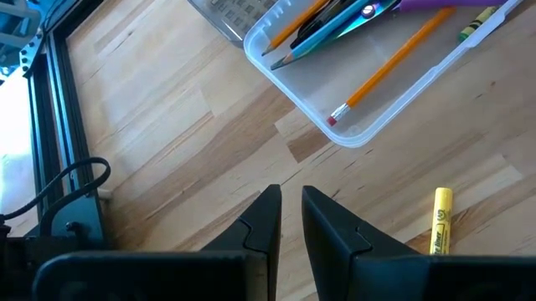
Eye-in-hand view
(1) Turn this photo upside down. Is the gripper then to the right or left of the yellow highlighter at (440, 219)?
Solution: right
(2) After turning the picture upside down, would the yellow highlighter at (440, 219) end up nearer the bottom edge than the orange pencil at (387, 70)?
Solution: no
